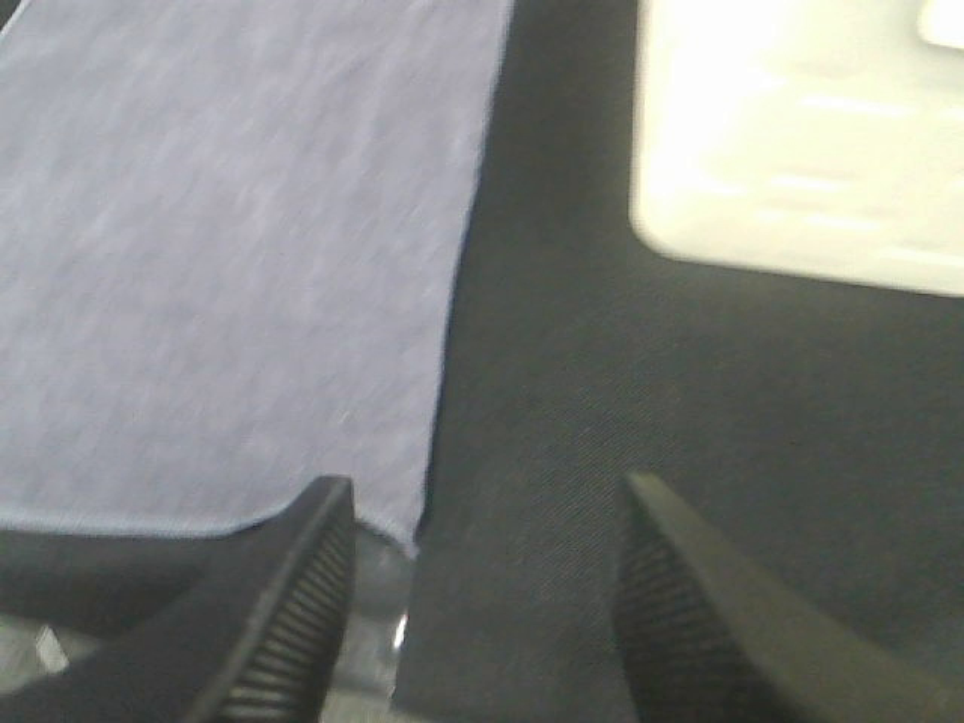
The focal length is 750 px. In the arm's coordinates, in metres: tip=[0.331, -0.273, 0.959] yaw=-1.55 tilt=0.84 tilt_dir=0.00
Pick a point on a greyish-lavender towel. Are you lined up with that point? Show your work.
Greyish-lavender towel: pixel (238, 176)
Spot straight below the gripper: (453, 653)
Error right in the picture: about -0.132 m
Error up in the picture: about 0.264 m
Picture right, in the arm's axes = (cos(yaw), sin(yaw)) = (cos(-1.55), sin(-1.55)) = (0.021, -1.000)
Picture up, in the arm's axes = (-sin(yaw), cos(yaw)) = (1.000, 0.021)
Move = error right * picture right + error up * picture up = -0.132 * (0.021, -1.000) + 0.264 * (1.000, 0.021) = (0.261, 0.138) m
New position = tip + move = (0.331, -0.273) + (0.261, 0.138) = (0.592, -0.135) m
Distance to move = sqrt(0.261^2 + 0.138^2) = 0.295 m
Lined up (within 0.02 m)? 0.295 >= 0.02, so no
